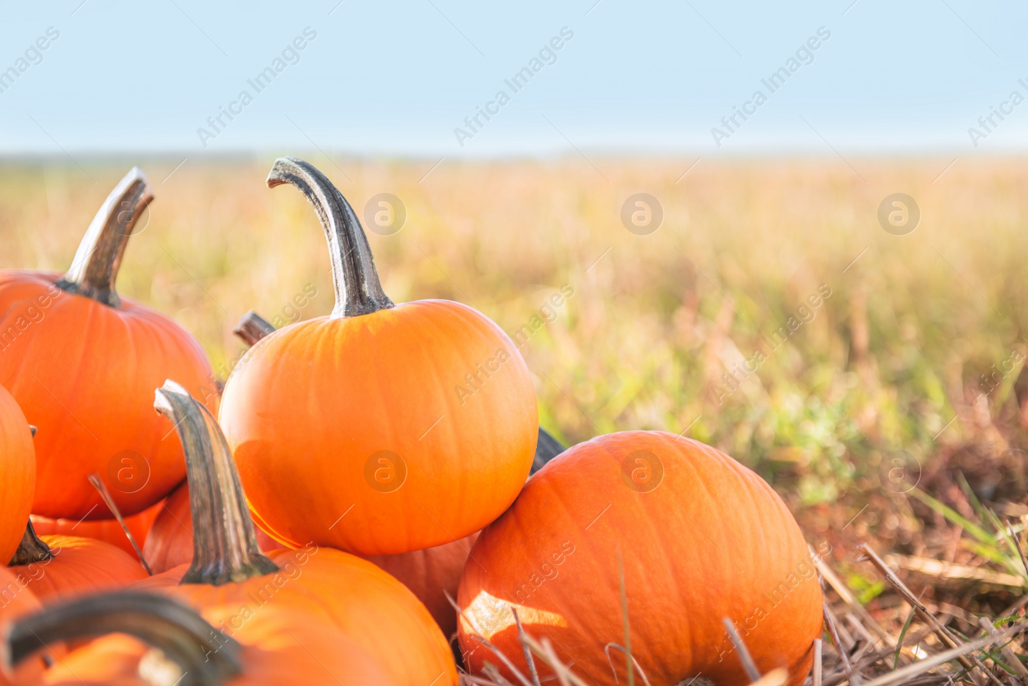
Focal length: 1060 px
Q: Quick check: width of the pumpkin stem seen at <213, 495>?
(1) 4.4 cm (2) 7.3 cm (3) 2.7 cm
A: (3) 2.7 cm
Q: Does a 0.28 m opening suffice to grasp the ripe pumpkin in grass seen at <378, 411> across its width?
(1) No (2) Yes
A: (2) Yes
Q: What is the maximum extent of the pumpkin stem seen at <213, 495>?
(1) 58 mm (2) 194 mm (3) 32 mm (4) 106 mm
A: (4) 106 mm
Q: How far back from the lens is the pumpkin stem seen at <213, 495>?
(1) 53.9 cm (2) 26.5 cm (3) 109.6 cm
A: (1) 53.9 cm
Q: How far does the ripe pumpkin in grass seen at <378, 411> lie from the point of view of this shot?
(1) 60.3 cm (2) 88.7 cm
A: (1) 60.3 cm
